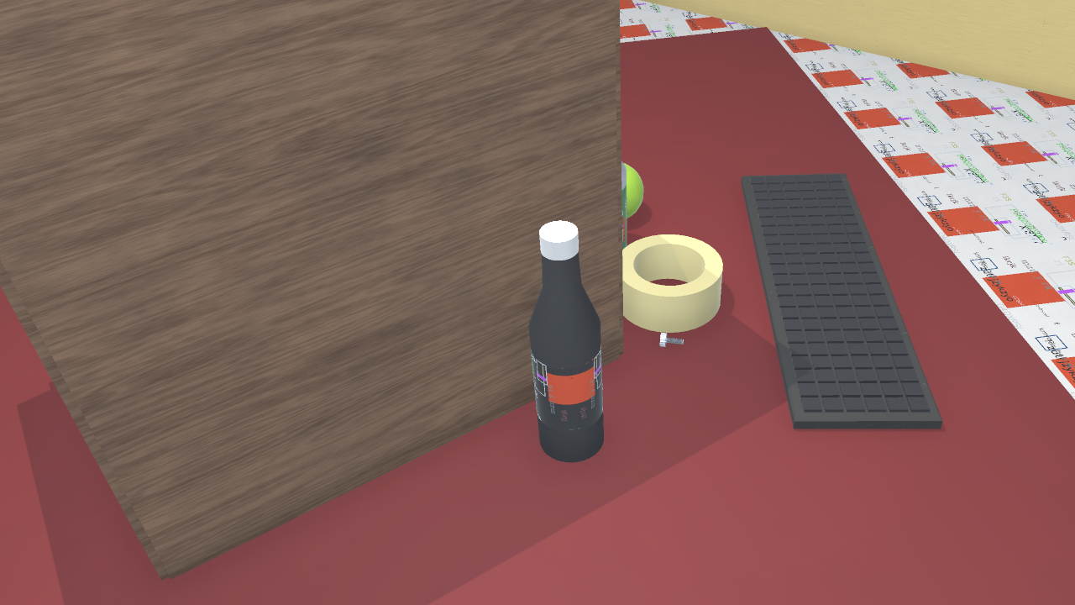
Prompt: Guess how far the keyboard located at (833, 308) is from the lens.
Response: About 36.8 inches.

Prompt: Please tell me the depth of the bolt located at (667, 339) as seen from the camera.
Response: About 36.5 inches.

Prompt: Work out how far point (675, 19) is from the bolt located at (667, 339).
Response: About 117.5 inches.

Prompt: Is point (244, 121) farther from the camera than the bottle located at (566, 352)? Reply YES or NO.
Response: NO.

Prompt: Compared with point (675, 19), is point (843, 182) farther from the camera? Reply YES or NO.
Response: NO.

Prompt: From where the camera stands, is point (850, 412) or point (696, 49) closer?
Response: Point (850, 412).

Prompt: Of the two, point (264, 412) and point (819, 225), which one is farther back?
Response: Point (819, 225).

